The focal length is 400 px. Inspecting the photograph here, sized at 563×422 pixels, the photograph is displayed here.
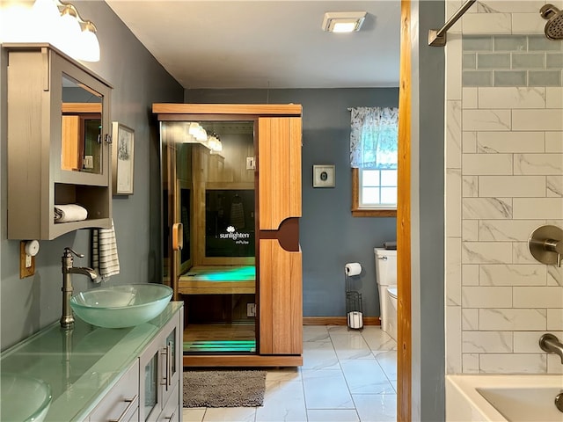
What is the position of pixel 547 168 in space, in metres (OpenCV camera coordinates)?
(0.95, -0.15, 1.44)

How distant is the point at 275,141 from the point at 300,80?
111 cm

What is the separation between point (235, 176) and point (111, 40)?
120cm

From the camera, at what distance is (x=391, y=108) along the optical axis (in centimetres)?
404

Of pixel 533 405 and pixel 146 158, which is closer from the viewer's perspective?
pixel 533 405

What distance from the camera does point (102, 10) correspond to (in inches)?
87.4

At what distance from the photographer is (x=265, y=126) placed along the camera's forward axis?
3002 mm

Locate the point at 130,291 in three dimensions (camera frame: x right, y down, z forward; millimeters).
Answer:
(-757, 404, 2018)

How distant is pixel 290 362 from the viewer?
9.92ft

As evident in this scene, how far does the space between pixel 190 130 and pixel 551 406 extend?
104 inches

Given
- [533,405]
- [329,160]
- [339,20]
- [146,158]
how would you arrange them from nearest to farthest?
1. [533,405]
2. [339,20]
3. [146,158]
4. [329,160]

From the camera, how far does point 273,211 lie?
3.01 metres

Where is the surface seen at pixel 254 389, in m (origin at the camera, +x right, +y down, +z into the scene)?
(-0.18, 1.21, 2.73)

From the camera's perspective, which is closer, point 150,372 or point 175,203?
point 150,372

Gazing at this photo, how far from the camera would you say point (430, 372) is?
4.68ft

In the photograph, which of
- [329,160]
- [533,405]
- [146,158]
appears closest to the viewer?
[533,405]

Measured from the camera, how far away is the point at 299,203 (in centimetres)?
301

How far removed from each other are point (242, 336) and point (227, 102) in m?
2.32

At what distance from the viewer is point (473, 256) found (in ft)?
4.71

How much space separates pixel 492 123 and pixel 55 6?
1.72m

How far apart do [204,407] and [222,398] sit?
13 cm

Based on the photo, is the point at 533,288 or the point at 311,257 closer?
the point at 533,288

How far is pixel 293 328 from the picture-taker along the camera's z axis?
3035mm
